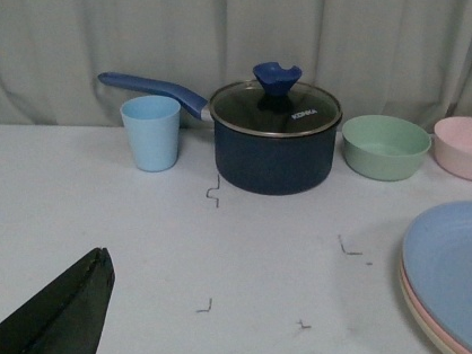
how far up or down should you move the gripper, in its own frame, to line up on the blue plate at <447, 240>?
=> Down by 24.1 cm.
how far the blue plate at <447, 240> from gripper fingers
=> 42.6 cm.
